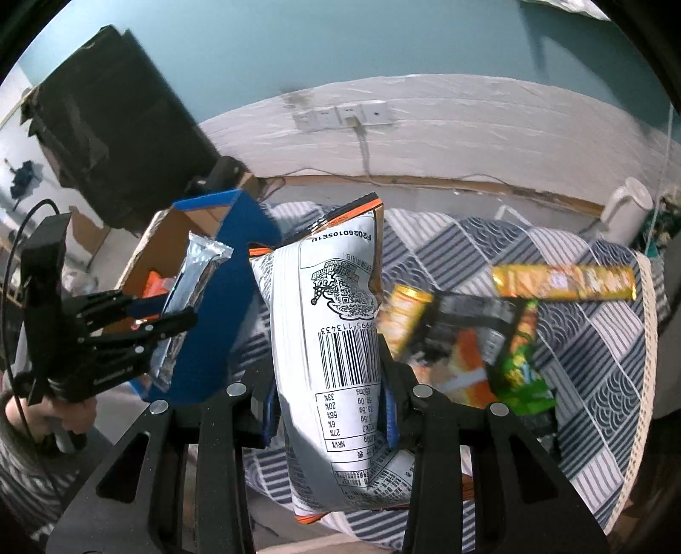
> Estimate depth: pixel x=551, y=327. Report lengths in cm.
I'd estimate 22.6 centimetres.
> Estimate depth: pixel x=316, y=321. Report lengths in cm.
I'd estimate 8.5 centimetres.
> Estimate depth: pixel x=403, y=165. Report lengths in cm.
I'd estimate 82.9 centimetres.
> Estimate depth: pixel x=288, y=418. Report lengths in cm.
I'd estimate 8.2 centimetres.
